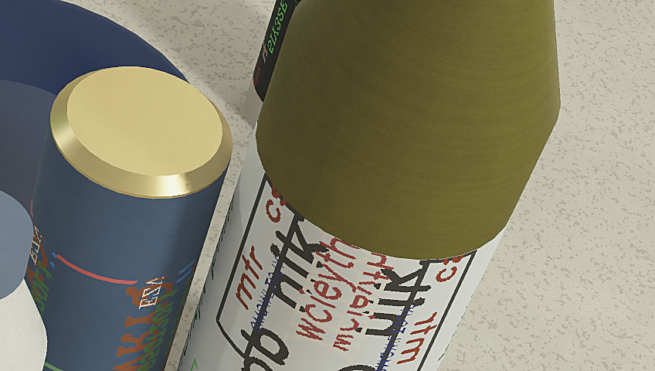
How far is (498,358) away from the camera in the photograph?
658mm

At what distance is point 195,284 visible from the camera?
0.644 m

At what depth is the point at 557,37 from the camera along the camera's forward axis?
812 millimetres

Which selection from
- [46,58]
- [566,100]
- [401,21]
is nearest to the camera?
[401,21]

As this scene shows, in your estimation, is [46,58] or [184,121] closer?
[184,121]

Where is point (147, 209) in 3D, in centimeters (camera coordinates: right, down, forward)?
(-5.0, 0.7, 48.8)

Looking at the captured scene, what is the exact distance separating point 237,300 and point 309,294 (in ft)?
0.099

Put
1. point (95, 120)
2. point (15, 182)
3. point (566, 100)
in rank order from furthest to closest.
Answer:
point (566, 100)
point (15, 182)
point (95, 120)

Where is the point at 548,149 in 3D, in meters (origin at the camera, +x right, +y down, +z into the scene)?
(0.095, -0.015, 0.753)

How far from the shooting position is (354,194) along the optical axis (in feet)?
1.481

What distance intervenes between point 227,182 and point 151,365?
151mm

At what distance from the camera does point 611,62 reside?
809mm

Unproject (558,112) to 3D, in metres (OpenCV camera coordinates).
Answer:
(0.061, -0.019, 0.464)

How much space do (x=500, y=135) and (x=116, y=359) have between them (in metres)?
0.156

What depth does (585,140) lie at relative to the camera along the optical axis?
764 millimetres

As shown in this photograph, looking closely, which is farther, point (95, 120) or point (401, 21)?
point (95, 120)

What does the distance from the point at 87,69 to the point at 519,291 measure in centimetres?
19.2

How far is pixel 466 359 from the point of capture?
653 mm

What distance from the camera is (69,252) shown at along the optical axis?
1.655 feet

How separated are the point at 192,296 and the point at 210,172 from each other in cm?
15.2

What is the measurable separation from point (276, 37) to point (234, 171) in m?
0.055

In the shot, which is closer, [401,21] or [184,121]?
[401,21]

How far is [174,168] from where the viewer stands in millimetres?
489
